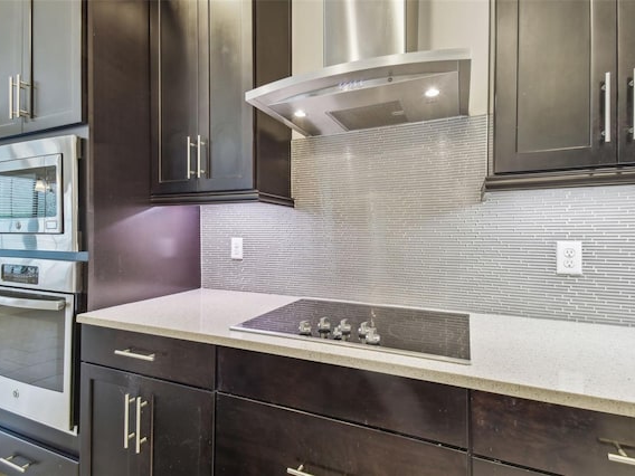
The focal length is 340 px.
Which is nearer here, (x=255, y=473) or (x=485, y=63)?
(x=255, y=473)

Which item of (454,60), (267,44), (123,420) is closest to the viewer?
(454,60)

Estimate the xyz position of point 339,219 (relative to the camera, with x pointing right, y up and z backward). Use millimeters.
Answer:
(105, 87, -1581)

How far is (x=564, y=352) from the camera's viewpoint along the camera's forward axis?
0.88 meters

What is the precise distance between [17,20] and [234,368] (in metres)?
1.81

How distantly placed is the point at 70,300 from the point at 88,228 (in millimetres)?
290

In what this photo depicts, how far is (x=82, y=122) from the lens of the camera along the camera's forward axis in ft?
4.46

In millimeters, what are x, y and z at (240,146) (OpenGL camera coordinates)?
(-313, 375, -1403)

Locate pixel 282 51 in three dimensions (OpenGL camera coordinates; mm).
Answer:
(-161, 867, -1578)

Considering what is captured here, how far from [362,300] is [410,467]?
77 cm

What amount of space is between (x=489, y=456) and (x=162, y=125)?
1.69m

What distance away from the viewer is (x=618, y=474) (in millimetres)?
654

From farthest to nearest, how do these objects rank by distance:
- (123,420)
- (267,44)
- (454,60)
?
(267,44)
(123,420)
(454,60)

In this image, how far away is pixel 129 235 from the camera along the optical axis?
1506mm

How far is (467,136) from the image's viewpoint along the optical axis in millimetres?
1326

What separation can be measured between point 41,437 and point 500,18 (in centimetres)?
234

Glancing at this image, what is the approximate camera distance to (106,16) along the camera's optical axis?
1407mm

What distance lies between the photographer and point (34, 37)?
1504mm

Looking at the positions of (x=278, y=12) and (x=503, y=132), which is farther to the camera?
(x=278, y=12)

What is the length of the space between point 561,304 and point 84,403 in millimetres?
1831

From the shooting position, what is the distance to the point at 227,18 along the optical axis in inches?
55.6

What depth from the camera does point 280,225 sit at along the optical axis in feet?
5.57

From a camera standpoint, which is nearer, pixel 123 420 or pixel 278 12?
pixel 123 420
